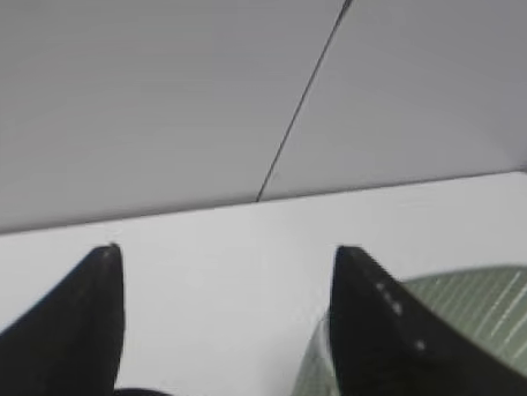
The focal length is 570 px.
> If the gripper were to line up with the sage-green basket at (520, 313), would it shift left or right? Return JSON.
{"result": "right"}
> Does the TCP fall short of the sage-green basket at (520, 313) after 0.14 m along its heading? Return JSON.
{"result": true}
> In the gripper frame, how far must I translate up or down so I'm aligned with the sage-green basket at (520, 313)? Give it in m. Return JSON. Use signs: + is down.
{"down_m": 0.166}
